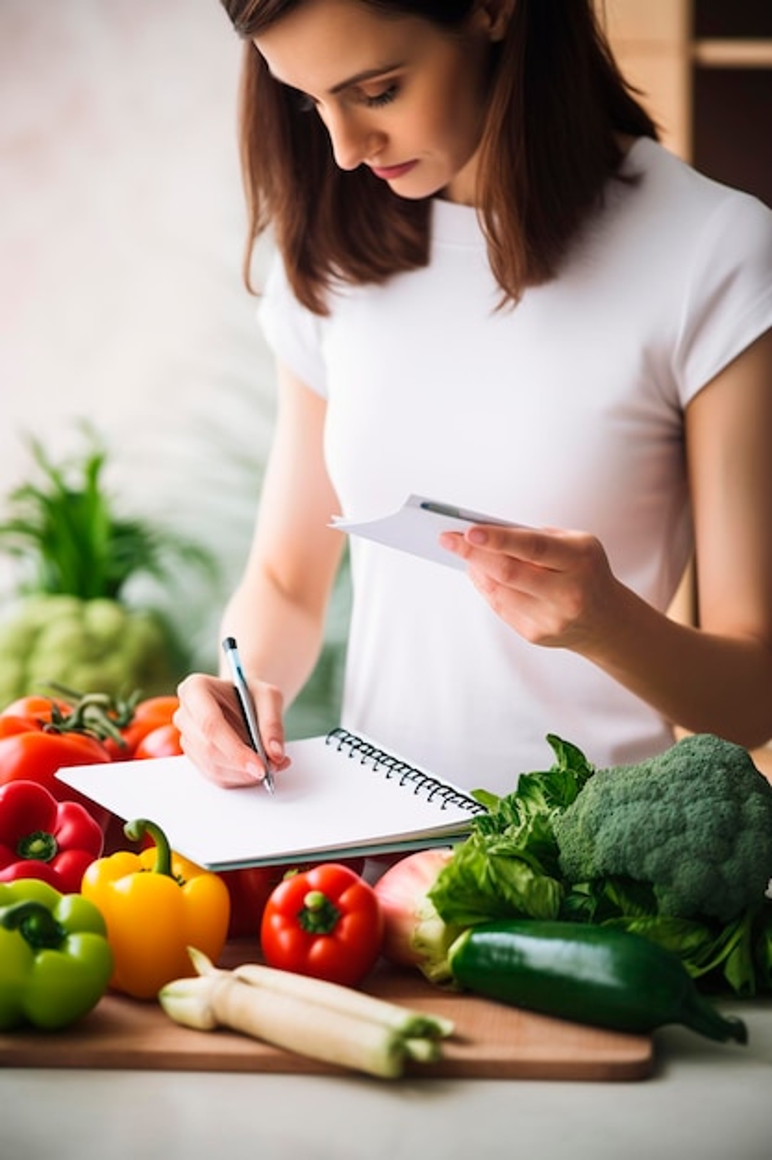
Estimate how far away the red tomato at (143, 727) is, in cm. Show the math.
Endpoints: (104, 745), (180, 744)
Actual size ~ 8.7 cm
Apparent size = sqrt((180 - 104)**2 + (745 - 744)**2) = 76 px
Focal length ~ 1530 px
Distance = focal length * actual size / apparent size = 1530 * 8.7 / 76 = 175.1 cm
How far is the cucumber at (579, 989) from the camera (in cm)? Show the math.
Endpoints: (449, 966), (745, 1024)
Actual size ~ 22.1 cm
Apparent size = sqrt((745 - 449)**2 + (1024 - 966)**2) = 302 px
Distance = focal length * actual size / apparent size = 1530 * 22.1 / 302 = 112.0 cm
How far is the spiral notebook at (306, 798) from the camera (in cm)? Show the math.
Endpoints: (58, 771), (480, 814)
Actual size ~ 39.2 cm
Apparent size = sqrt((480 - 58)**2 + (814 - 771)**2) = 424 px
Distance = focal length * actual size / apparent size = 1530 * 39.2 / 424 = 141.5 cm
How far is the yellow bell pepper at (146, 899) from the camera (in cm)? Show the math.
Endpoints: (99, 859), (215, 960)
Actual size ~ 12.4 cm
Apparent size = sqrt((215 - 99)**2 + (960 - 859)**2) = 154 px
Distance = focal length * actual size / apparent size = 1530 * 12.4 / 154 = 123.2 cm
